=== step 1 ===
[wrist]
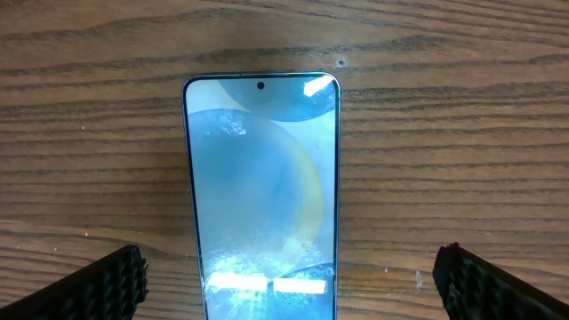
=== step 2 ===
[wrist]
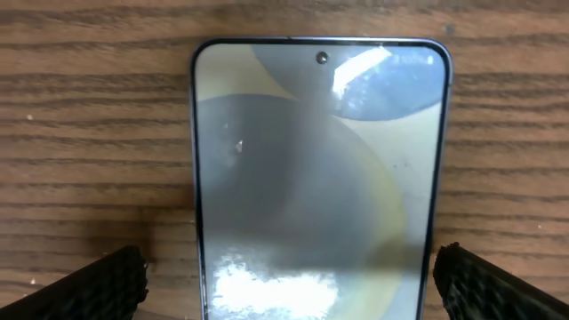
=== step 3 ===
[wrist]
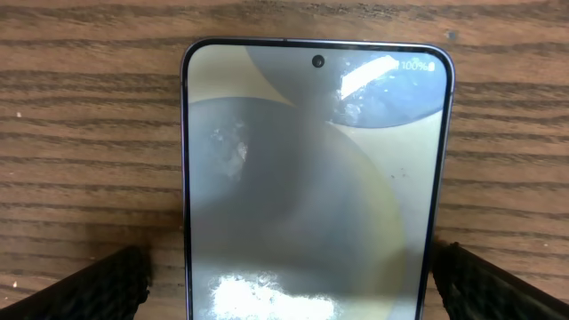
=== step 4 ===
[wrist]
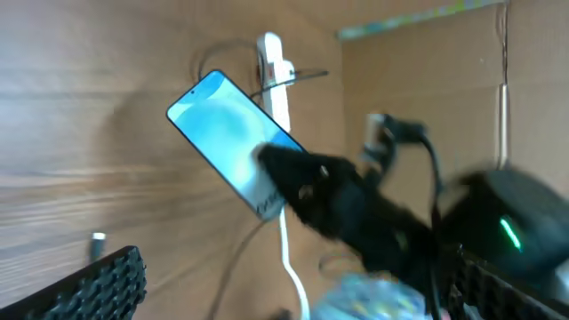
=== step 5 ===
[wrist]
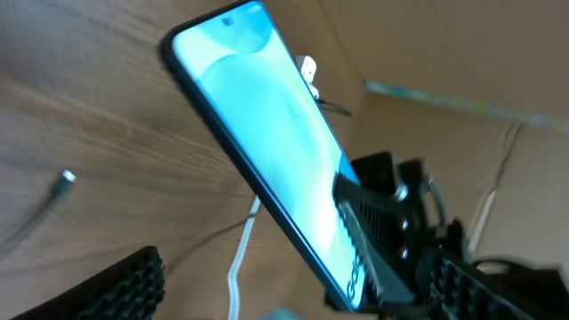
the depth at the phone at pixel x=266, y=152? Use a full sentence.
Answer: In this image, the depth of the phone at pixel x=266, y=152 is roughly 12.1 cm.
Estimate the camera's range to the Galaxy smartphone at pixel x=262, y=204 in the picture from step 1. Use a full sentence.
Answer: The Galaxy smartphone at pixel x=262, y=204 in the picture from step 1 has a depth from the camera of 14.9 cm.
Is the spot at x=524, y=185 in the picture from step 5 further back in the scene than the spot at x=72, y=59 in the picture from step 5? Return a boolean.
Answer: true
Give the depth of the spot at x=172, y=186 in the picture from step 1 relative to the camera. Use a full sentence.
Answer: The camera is separated from the spot at x=172, y=186 in the picture from step 1 by 15.3 cm.
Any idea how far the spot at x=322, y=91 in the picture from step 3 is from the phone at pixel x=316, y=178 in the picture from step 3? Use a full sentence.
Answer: The vector from the spot at x=322, y=91 in the picture from step 3 to the phone at pixel x=316, y=178 in the picture from step 3 has a length of 2.5 cm.
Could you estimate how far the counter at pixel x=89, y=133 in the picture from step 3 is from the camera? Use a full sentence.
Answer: From where the picture was taken, the counter at pixel x=89, y=133 in the picture from step 3 is about 9.0 cm away.
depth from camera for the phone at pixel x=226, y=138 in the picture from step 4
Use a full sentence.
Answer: Looking through the camera, the phone at pixel x=226, y=138 in the picture from step 4 is about 28.6 cm away.
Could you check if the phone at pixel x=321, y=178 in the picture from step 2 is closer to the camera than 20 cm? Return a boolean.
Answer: true
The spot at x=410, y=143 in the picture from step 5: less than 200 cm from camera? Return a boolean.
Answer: true
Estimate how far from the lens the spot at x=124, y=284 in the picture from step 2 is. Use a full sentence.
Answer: Seen from the camera, the spot at x=124, y=284 in the picture from step 2 lies at a depth of 8.2 cm.
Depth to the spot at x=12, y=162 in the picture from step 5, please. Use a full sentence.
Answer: Seen from the camera, the spot at x=12, y=162 in the picture from step 5 lies at a depth of 27.9 cm.
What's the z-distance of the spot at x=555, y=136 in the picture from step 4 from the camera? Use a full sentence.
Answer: In camera coordinates, the spot at x=555, y=136 in the picture from step 4 has a depth of 70.4 cm.
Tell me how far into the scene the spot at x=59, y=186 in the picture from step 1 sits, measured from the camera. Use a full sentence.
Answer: The distance from the camera to the spot at x=59, y=186 in the picture from step 1 is 15.0 cm.
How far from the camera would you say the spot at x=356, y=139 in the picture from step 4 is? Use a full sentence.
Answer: The spot at x=356, y=139 in the picture from step 4 is at a depth of 97.2 cm.
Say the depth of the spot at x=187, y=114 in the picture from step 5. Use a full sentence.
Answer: The photo places the spot at x=187, y=114 in the picture from step 5 at a depth of 42.8 cm.
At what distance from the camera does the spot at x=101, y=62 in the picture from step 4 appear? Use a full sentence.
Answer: The distance between the camera and the spot at x=101, y=62 in the picture from step 4 comes out to 35.1 cm.
